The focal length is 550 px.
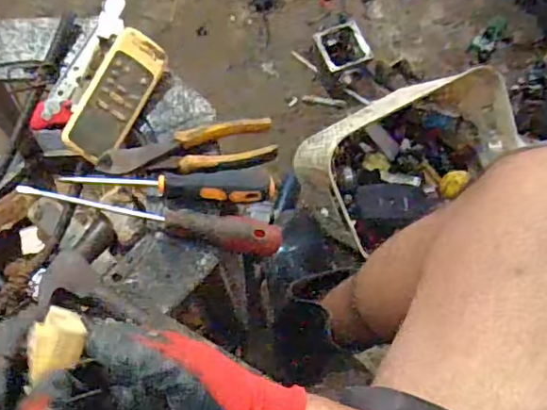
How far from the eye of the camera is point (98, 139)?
536 mm

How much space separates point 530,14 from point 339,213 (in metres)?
0.53

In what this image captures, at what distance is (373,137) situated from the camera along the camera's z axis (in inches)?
33.68

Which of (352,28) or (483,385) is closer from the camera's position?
(483,385)

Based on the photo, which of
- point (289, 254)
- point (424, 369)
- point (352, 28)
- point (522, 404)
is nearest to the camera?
point (522, 404)

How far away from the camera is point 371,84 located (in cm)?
101.3

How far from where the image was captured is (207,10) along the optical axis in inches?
40.77

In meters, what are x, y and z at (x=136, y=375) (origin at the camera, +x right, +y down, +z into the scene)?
(-0.087, 0.108, 0.325)

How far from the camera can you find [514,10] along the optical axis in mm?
1067

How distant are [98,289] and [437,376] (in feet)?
0.95

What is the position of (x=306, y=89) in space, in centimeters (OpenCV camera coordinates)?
(4.6, -19.1, 100.1)

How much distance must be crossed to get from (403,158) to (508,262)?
1.599 feet

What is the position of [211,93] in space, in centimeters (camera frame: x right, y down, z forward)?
(-11.5, -18.9, 98.9)

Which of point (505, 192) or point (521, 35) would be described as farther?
point (521, 35)

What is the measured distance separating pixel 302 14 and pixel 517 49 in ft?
1.18

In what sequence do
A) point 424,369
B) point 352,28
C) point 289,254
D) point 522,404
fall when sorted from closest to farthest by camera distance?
point 522,404 → point 424,369 → point 289,254 → point 352,28

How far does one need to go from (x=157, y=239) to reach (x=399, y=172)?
0.46 m

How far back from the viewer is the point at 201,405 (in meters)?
0.33

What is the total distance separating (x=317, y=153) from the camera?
2.603ft

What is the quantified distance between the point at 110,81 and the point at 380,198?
406mm

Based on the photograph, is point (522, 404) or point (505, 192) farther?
point (505, 192)

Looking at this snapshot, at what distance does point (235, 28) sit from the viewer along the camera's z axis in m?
1.03

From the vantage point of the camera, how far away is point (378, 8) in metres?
1.08
